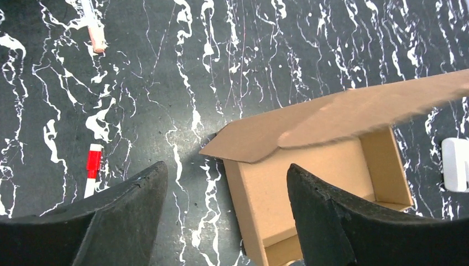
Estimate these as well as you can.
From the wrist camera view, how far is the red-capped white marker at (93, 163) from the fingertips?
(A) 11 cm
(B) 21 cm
B
